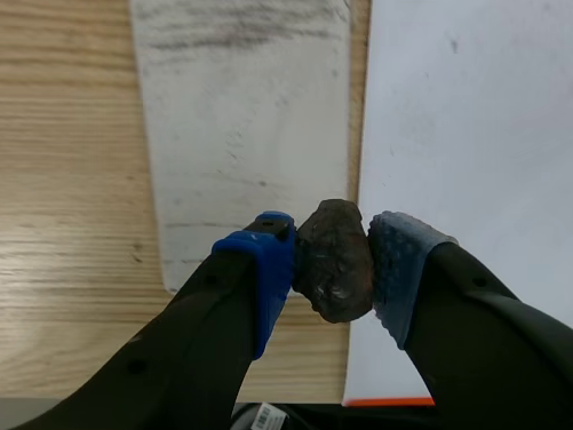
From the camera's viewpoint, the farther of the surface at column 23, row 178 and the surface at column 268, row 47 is the surface at column 23, row 178.
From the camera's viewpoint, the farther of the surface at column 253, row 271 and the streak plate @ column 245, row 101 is the streak plate @ column 245, row 101.
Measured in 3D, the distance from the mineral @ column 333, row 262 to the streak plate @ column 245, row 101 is 53 mm.
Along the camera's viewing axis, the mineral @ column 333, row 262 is 126 mm out.
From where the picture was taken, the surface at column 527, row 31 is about 134 mm away.
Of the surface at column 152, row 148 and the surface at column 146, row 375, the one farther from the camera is the surface at column 152, row 148.
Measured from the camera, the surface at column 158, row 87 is 130 mm away.
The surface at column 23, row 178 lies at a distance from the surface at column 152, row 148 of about 49 mm.
